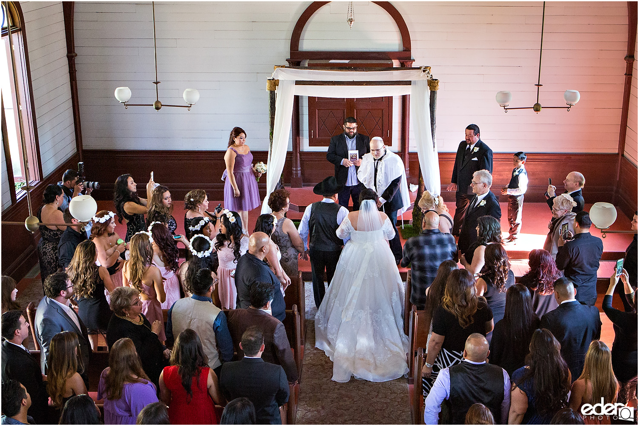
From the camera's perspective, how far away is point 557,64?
968 cm

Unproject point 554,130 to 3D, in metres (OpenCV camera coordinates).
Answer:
(3.98, -1.40, 10.02)

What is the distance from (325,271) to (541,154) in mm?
5301

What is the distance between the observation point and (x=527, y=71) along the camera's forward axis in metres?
9.77

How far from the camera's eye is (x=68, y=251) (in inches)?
225

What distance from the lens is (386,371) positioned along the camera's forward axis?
536cm

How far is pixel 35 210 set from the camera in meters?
8.06

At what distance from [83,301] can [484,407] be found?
3.27 meters

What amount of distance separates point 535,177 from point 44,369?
8.40 meters

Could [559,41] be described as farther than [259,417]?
Yes

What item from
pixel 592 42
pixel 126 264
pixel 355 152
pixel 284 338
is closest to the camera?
pixel 284 338

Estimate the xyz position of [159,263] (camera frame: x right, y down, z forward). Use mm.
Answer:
(-1405, 438, 5184)

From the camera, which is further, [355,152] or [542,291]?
[355,152]

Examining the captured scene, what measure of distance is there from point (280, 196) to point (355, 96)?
8.36 feet

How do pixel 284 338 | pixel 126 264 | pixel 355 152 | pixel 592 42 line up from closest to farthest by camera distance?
pixel 284 338, pixel 126 264, pixel 355 152, pixel 592 42

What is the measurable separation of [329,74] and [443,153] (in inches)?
132

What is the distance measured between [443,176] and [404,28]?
257cm

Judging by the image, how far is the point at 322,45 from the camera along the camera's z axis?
388 inches

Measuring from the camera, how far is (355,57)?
9773 millimetres

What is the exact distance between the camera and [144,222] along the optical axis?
6.65 meters

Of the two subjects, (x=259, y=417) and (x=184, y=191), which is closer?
(x=259, y=417)

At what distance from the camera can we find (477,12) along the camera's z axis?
962cm

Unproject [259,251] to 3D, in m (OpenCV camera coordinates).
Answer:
(-0.48, 0.31, 4.73)
